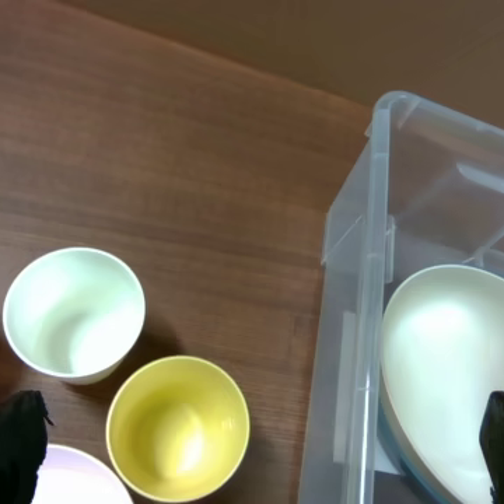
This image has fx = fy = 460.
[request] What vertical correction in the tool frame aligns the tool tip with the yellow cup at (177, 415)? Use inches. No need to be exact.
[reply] down by 7 inches
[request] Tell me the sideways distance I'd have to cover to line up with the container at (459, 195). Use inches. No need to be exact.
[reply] right by 7 inches
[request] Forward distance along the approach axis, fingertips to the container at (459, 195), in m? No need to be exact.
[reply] 0.32 meters
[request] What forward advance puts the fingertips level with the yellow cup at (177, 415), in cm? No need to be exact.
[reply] 16 centimeters
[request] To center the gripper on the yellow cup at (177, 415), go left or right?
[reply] left
